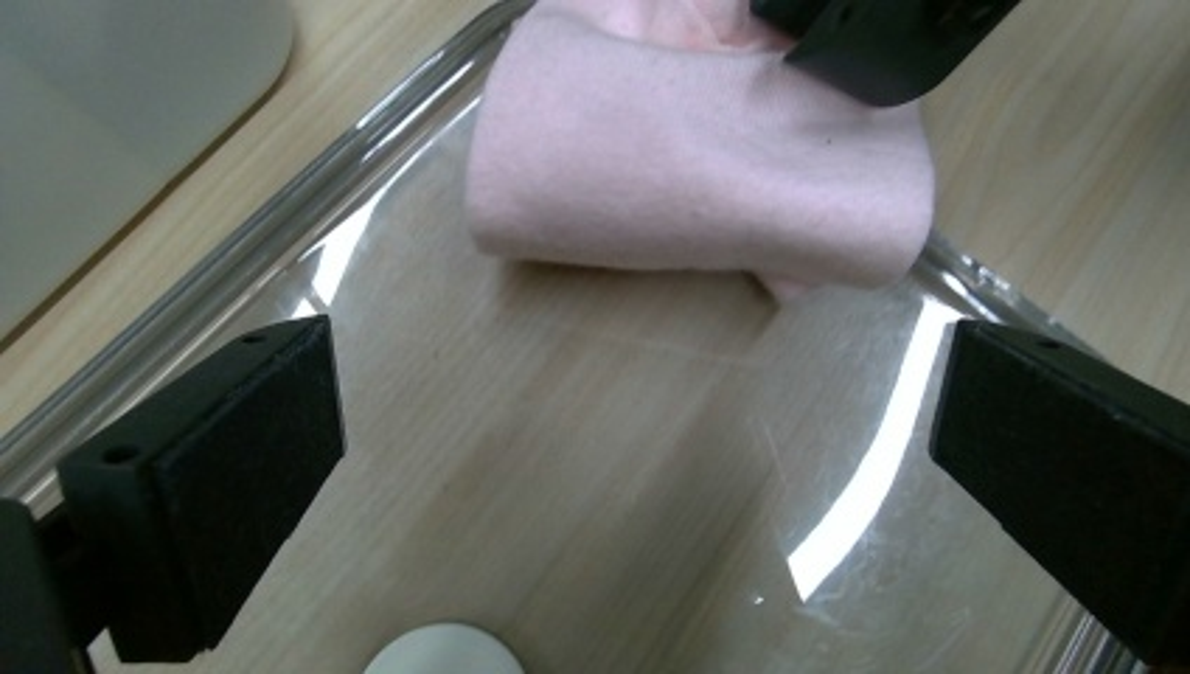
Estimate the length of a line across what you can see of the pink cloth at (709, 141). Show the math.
Actual size ≈ 8.2 cm
Opposite edges: (482, 108), (929, 173)
Apparent size = √((929 - 482)² + (173 - 108)²) = 452 px
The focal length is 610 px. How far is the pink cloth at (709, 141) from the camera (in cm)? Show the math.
Distance from the camera = focal length × actual size / apparent size = 610 × 8.2 / 452 = 11.1 cm
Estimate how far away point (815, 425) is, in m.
0.139
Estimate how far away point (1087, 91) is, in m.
0.168
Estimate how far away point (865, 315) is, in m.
0.146
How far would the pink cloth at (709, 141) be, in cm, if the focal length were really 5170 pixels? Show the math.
Distance from the camera = focal length × actual size / apparent size = 5170 × 8.2 / 452 = 93.8 cm
